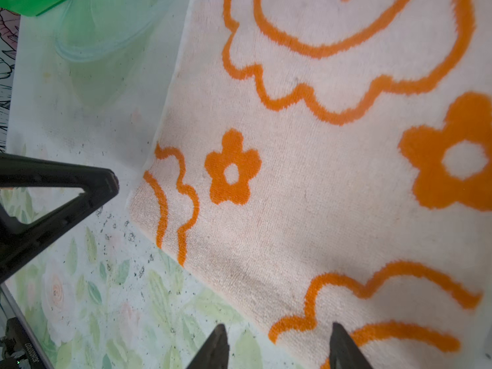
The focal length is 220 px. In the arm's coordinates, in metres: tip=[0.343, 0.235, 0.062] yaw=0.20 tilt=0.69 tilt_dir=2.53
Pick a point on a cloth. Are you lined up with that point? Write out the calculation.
Cloth: at (371, 138)
Going straight down, the gripper lands at: (313, 299)
Offset right in the image ≈ 0.035 m
Offset up in the image ≈ 0.086 m
Image right, in the arm's axes = (cos(yaw), sin(yaw)) = (cos(0.20), sin(0.20)) = (0.980, 0.199)
Image up, in the arm's axes = (-sin(yaw), cos(yaw)) = (-0.199, 0.980)
Move = offset right * image right + offset up * image up = 0.035 * (0.980, 0.199) + 0.086 * (-0.199, 0.980) = (0.017, 0.091) m
Goal = tip + move = (0.343, 0.235) + (0.017, 0.091) = (0.360, 0.326) m
Length of the move = sqrt(0.017^2 + 0.091^2) = 0.093 m
Lined up (within 0.02 m)? 0.093 >= 0.02, so no
